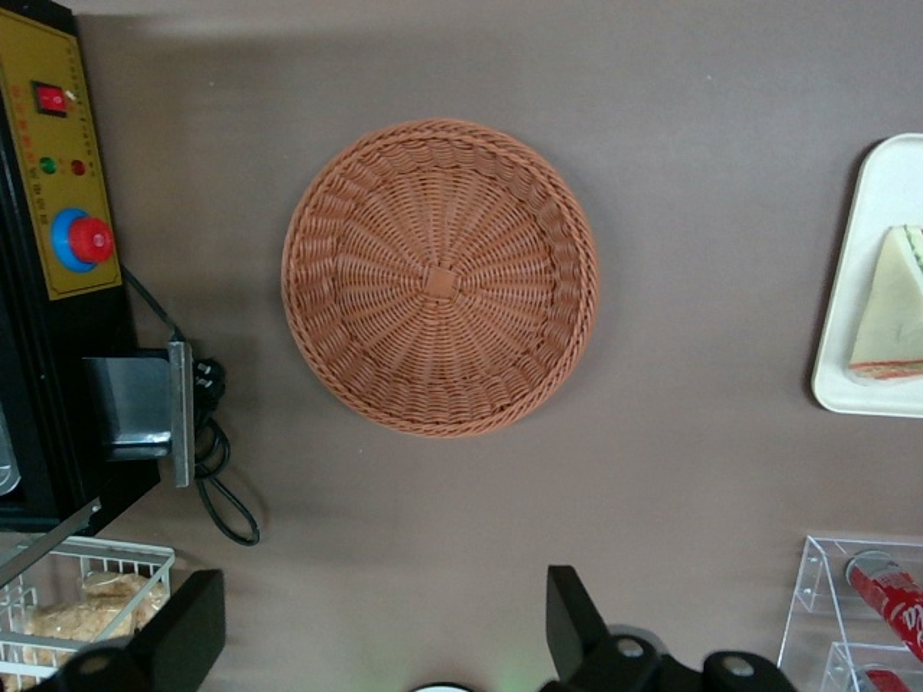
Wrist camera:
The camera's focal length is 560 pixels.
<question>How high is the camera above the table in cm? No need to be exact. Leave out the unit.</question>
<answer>56</answer>
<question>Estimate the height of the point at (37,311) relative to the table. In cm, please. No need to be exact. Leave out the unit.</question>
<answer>12</answer>
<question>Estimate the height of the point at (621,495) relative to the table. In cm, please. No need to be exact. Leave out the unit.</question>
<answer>0</answer>
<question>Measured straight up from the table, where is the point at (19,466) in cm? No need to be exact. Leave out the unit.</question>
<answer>14</answer>
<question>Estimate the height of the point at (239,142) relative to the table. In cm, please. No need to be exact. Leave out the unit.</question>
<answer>0</answer>
